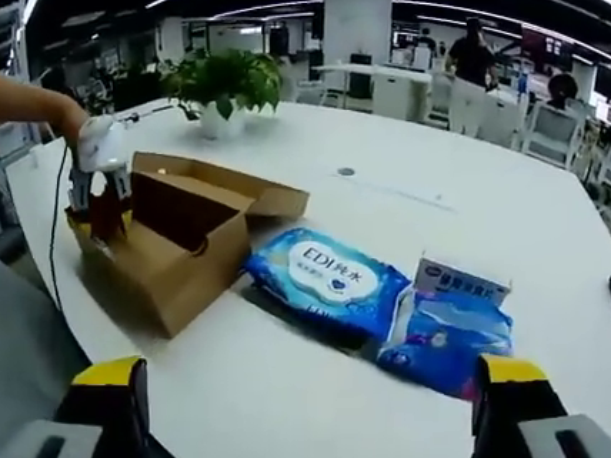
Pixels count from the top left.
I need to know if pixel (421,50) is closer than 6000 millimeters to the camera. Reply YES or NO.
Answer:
YES
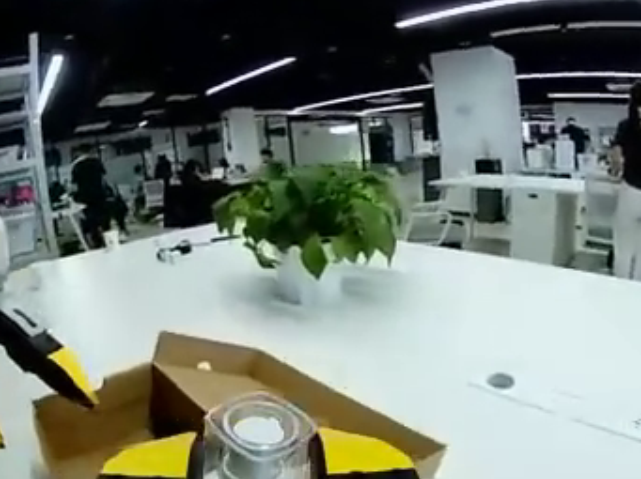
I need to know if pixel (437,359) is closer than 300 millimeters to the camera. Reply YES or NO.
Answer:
NO
